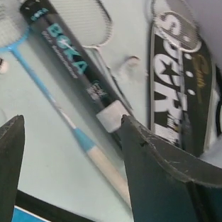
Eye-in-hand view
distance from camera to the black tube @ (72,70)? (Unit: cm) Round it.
Estimated at 53 centimeters.

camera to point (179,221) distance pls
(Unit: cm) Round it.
7 centimeters from the camera.

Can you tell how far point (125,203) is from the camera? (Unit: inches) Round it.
22 inches from the camera.

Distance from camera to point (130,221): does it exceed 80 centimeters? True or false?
False.

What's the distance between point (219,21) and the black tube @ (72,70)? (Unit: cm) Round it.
Somewhere around 58 centimeters.

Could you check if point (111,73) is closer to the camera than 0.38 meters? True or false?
False.

